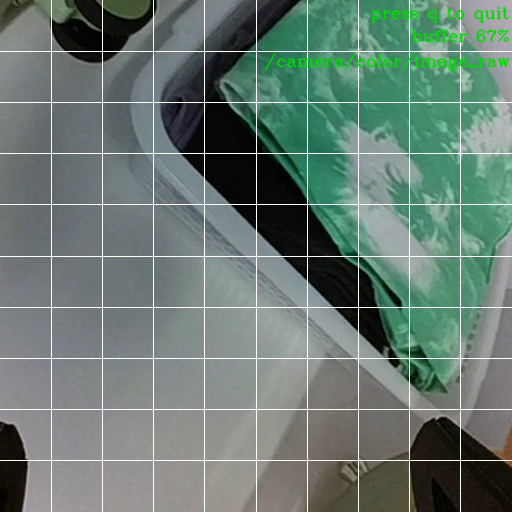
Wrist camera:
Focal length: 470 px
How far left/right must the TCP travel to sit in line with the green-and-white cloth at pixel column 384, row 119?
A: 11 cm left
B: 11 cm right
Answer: B
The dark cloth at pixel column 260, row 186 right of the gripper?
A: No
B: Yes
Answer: B
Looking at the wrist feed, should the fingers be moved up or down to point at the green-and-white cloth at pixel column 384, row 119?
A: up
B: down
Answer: A
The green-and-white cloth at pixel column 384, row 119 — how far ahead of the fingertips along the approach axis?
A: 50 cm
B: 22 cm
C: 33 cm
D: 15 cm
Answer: B
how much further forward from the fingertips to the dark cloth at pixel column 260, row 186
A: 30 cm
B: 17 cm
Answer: B
